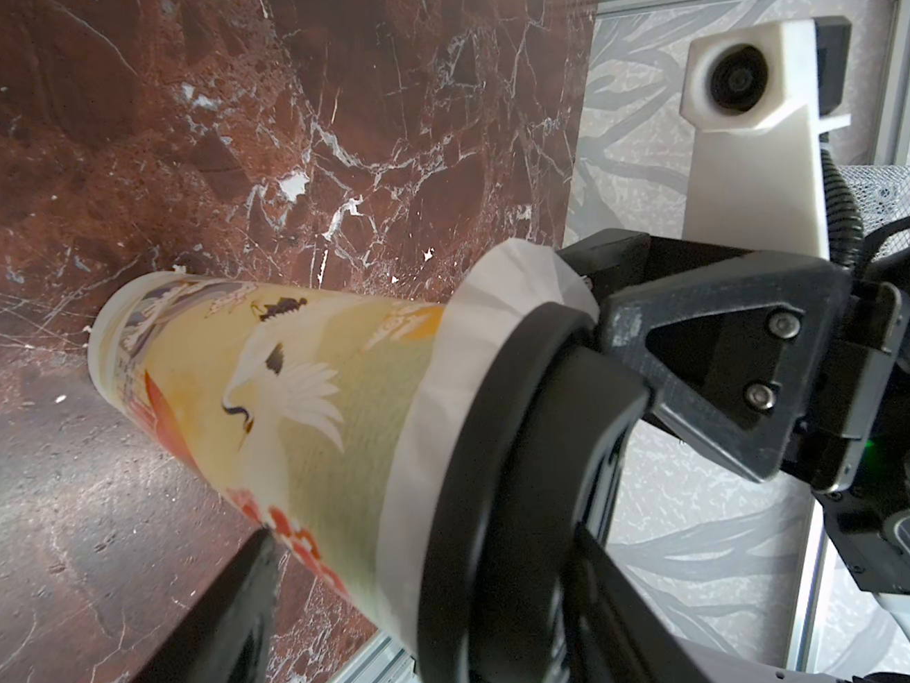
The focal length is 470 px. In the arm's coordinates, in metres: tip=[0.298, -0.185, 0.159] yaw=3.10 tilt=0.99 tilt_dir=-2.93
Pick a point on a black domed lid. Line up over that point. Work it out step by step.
Black domed lid: pixel (501, 484)
Where the gripper would land: (159, 413)
Offset right in the image ≈ -0.001 m
Offset up in the image ≈ 0.023 m (measured parallel to the ground, though from here the point appears below the landing spot)
Image right, in the arm's axes = (cos(yaw), sin(yaw)) = (cos(3.10), sin(3.10)) = (-0.999, 0.042)
Image up, in the arm's axes = (-sin(yaw), cos(yaw)) = (-0.042, -0.999)
Move = offset right * image right + offset up * image up = -0.001 * (-0.999, 0.042) + 0.023 * (-0.042, -0.999) = (0.000, -0.023) m
Goal = tip + move = (0.298, -0.185) + (0.000, -0.023) = (0.298, -0.208) m
Length of the move = sqrt(0.000^2 + (-0.023)^2) = 0.023 m
Lined up before the move (within 0.02 m)? 0.023 >= 0.02, so no
